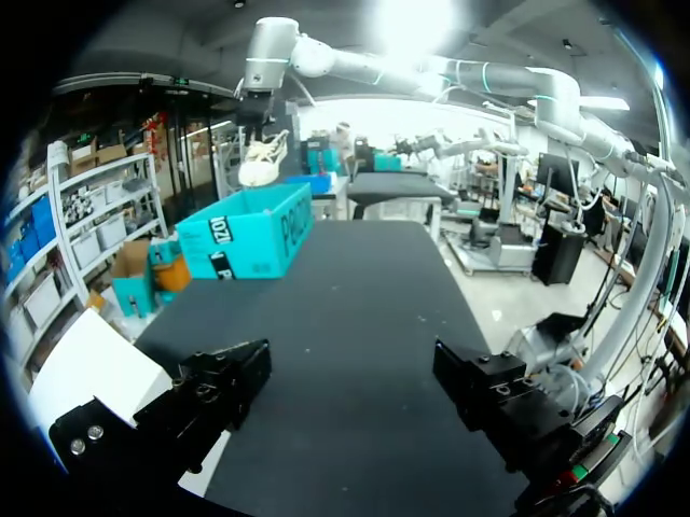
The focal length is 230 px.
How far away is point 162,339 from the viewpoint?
319mm

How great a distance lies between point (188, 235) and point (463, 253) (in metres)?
2.145

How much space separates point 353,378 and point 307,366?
0.068 meters

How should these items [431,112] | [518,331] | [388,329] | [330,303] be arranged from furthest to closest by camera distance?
[431,112]
[518,331]
[330,303]
[388,329]

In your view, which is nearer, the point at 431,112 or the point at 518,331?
the point at 518,331

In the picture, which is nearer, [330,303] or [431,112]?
[330,303]

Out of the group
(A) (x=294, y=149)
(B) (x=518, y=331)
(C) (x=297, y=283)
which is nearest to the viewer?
(C) (x=297, y=283)

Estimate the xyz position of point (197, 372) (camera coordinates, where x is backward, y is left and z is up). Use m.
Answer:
(-0.061, 0.055, -0.038)

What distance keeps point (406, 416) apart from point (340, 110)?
5891 mm

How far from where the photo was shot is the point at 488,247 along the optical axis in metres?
2.046

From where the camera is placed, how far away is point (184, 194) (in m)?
2.147

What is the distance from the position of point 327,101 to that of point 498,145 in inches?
186.09

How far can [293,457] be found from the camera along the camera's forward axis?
180mm

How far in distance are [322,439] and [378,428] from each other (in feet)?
0.218

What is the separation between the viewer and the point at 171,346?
310mm

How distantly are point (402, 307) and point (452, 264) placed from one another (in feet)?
5.931

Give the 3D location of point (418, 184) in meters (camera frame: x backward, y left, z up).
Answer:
(-1.718, -0.546, 0.654)

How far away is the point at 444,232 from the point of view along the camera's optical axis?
2610mm

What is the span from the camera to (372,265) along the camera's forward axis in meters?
0.553

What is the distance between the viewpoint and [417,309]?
0.403m

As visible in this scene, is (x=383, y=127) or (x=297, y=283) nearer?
(x=297, y=283)

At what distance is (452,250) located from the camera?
219.3cm

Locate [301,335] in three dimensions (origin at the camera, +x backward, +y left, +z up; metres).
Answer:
(-0.357, 0.083, -0.116)
